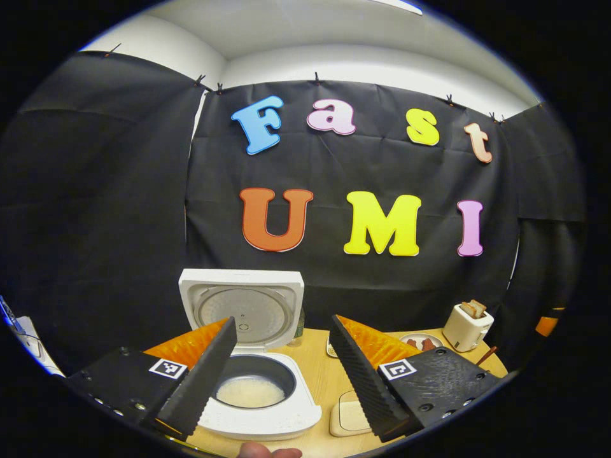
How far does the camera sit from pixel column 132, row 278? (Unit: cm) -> About 54.1 centimeters.
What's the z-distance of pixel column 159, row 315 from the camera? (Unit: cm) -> Looks like 63.5 centimeters.
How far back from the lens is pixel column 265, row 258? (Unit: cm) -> Looks like 83.7 centimeters.
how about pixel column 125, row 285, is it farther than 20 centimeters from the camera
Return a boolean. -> True
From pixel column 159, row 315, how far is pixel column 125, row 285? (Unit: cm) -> Around 22.6 centimeters.
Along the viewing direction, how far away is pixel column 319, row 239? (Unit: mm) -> About 823 millimeters.
